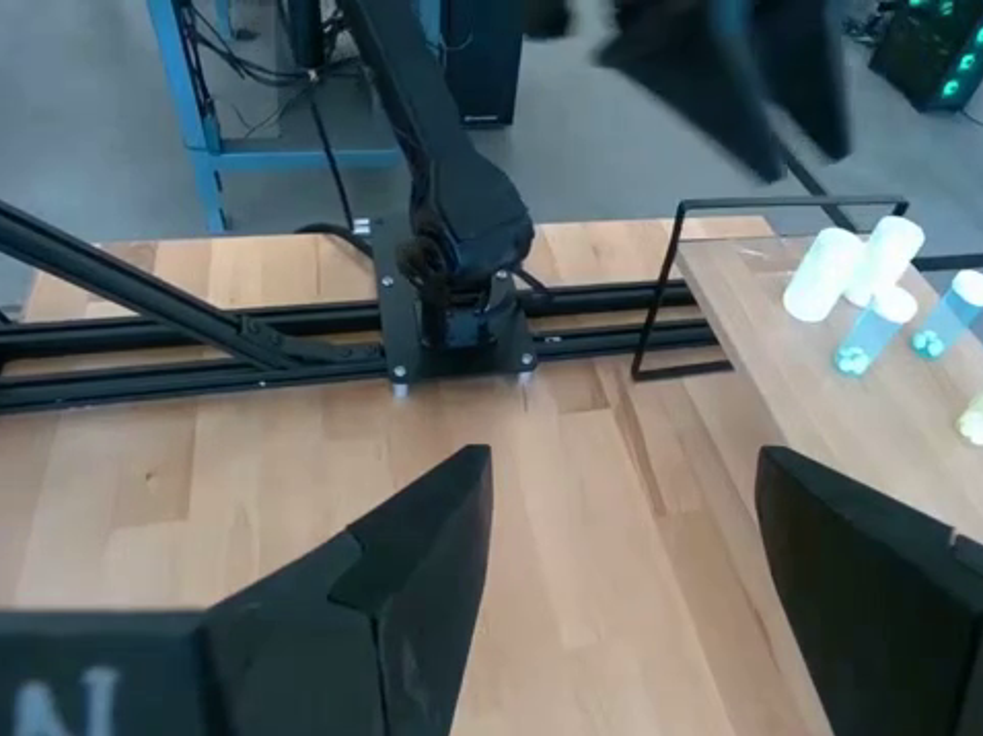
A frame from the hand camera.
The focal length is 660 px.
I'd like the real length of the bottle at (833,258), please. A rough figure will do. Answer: approximately 7 centimeters
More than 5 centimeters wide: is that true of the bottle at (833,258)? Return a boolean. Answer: false
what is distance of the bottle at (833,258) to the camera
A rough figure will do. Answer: approximately 44 centimeters
